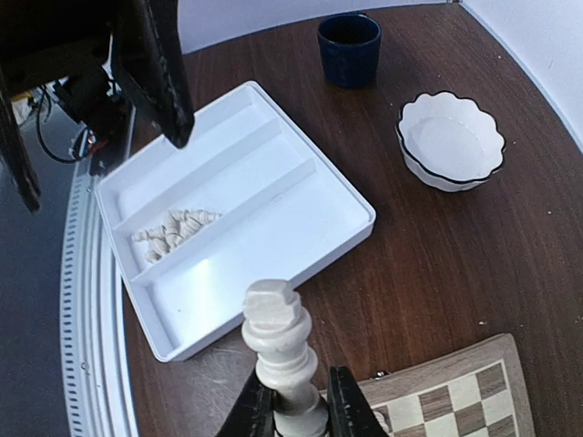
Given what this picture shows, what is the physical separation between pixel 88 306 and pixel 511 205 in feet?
1.88

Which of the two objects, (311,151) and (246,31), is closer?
(311,151)

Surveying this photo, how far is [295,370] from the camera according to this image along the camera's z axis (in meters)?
0.07

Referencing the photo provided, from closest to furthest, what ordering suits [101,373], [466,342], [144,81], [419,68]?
[144,81]
[466,342]
[101,373]
[419,68]

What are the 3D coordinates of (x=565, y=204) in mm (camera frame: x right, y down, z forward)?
(365, -16, 308)

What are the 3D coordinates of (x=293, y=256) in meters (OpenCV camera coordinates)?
(-0.003, 0.044, 0.337)

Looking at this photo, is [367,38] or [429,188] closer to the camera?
[429,188]

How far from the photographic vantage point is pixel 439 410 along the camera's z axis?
230mm

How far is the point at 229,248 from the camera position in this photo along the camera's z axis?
0.35 meters

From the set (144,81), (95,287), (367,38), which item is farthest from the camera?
(367,38)

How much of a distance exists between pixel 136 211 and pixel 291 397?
35.3cm

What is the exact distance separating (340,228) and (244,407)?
283 mm

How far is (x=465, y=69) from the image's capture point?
0.42m

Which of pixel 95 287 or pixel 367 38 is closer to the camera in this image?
pixel 95 287

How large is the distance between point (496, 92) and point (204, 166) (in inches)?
17.92

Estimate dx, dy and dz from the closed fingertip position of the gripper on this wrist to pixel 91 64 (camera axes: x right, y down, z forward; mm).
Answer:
(-92, -122, 13)

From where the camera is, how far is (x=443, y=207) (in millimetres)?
337

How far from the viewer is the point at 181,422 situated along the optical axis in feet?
0.91

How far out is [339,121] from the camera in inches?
16.02

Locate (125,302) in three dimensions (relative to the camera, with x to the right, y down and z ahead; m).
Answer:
(-0.220, 0.111, 0.346)

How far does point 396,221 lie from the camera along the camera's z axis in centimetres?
33.9

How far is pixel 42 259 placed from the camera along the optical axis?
39.1 cm

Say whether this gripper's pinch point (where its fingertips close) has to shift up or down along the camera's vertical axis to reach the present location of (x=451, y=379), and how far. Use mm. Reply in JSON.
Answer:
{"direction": "down", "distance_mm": 101}

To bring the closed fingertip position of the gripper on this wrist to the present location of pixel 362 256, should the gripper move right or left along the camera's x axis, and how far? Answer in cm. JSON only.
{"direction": "right", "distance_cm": 7.0}

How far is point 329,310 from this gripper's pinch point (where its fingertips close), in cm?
22.6

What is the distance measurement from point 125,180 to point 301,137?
26.0 centimetres

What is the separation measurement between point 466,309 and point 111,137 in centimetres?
58.2
